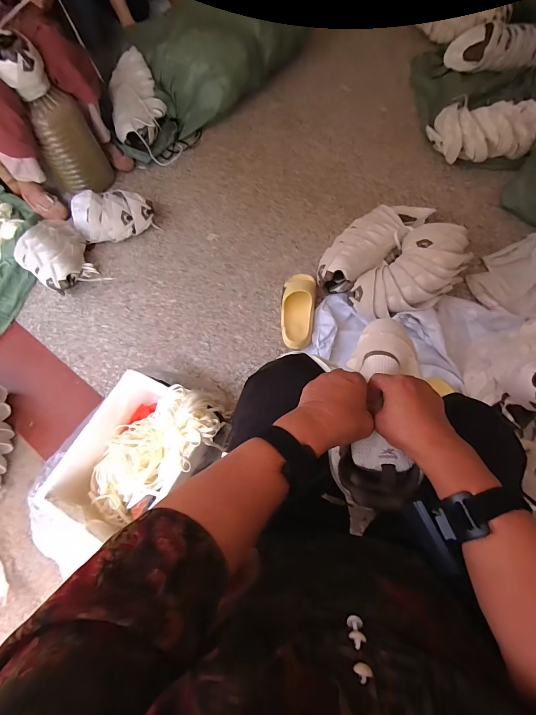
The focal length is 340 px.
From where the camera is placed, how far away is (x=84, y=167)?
1197mm

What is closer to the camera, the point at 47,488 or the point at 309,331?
the point at 47,488

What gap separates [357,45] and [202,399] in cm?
177.0

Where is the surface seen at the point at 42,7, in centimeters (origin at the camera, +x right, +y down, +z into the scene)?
(-63.1, -97.9, 94.0)

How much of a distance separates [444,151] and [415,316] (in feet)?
2.324

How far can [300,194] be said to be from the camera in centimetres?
122.3

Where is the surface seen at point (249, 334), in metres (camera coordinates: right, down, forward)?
(-0.054, -0.067, 0.996)

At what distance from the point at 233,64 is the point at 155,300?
1.005m

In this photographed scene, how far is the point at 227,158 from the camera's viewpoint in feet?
4.277

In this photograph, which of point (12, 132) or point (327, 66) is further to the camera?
point (327, 66)

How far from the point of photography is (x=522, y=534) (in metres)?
0.266

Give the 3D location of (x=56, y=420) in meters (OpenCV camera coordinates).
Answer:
(-0.599, 0.179, 0.949)

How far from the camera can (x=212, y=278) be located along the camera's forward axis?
1098 mm

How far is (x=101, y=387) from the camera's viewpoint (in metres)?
0.964

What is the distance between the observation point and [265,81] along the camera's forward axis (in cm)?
144.5

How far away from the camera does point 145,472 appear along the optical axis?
0.733m

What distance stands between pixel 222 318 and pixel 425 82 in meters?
1.332

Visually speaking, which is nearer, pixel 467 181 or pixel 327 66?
pixel 467 181

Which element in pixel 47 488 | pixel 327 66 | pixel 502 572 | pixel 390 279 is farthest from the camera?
pixel 327 66

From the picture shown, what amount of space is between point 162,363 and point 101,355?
25.6cm

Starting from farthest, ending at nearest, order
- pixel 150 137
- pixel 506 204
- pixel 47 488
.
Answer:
pixel 150 137 → pixel 506 204 → pixel 47 488

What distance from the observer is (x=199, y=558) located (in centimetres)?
24.3

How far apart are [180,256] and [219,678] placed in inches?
44.34
